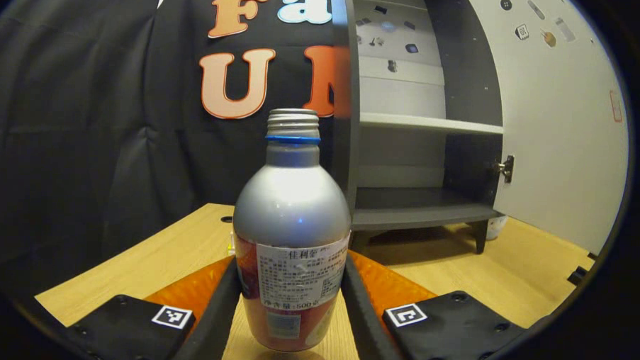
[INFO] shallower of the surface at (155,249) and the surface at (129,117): the surface at (155,249)
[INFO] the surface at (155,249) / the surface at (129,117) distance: 23.0 inches
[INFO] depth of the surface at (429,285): 14.4 inches
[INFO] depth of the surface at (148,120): 26.2 inches
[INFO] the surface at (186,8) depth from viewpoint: 24.2 inches
